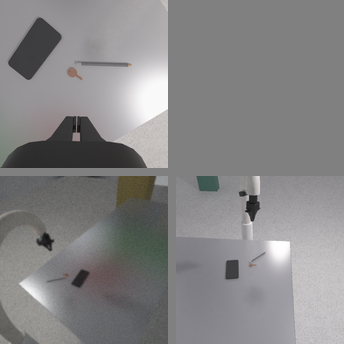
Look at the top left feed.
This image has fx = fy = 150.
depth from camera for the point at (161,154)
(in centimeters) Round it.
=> 128 cm
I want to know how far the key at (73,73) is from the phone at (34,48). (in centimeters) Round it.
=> 12 cm
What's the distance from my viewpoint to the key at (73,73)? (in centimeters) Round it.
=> 40 cm
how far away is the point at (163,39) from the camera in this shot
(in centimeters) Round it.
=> 37 cm
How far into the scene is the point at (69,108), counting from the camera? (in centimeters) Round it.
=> 44 cm
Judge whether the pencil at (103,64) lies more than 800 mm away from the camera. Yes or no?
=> No
